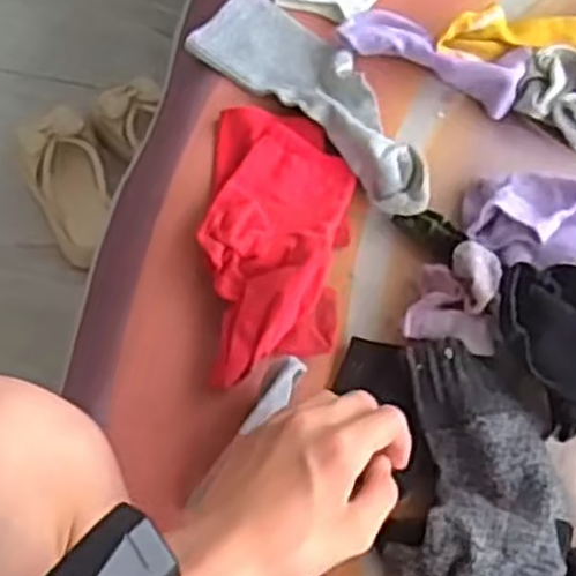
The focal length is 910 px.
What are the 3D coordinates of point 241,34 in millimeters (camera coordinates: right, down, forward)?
(-35, -192, 683)

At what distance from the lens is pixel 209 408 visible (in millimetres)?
562

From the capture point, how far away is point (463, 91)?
0.666m

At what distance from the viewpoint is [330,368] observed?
1.887 feet

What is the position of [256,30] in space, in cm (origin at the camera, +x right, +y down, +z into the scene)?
(-2.4, -19.6, 68.6)

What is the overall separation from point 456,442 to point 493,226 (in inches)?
5.94

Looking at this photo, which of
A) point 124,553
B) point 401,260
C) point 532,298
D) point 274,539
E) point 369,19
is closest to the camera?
point 124,553

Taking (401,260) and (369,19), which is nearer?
(401,260)

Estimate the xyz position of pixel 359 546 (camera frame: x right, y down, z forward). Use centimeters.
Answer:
(3.2, 11.6, 41.6)

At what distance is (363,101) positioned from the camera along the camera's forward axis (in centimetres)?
64.9

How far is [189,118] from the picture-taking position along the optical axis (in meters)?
0.668

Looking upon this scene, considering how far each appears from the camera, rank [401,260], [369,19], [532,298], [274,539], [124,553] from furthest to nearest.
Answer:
[369,19]
[401,260]
[532,298]
[274,539]
[124,553]

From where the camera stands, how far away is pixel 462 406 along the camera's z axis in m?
0.530

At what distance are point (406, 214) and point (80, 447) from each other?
27.6 centimetres

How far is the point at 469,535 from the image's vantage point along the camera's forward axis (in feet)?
1.551

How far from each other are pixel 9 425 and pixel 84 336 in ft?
0.716

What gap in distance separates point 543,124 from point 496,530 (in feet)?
1.025

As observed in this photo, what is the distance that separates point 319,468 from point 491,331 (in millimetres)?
194

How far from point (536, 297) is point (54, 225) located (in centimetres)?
77.4

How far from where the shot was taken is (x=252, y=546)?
15.58 inches

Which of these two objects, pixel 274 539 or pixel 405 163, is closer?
pixel 274 539

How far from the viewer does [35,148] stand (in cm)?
114.5

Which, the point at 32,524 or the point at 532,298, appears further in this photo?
the point at 532,298
